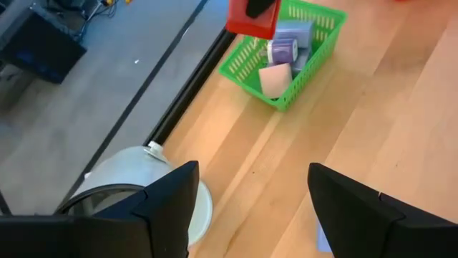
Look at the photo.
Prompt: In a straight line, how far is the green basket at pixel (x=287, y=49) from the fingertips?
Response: 24.4 centimetres

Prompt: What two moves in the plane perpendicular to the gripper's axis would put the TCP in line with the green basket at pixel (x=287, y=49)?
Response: 6.4 centimetres to the right, 5.2 centimetres up

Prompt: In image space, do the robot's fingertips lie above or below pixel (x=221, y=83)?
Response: below

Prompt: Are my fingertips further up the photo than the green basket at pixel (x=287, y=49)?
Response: no

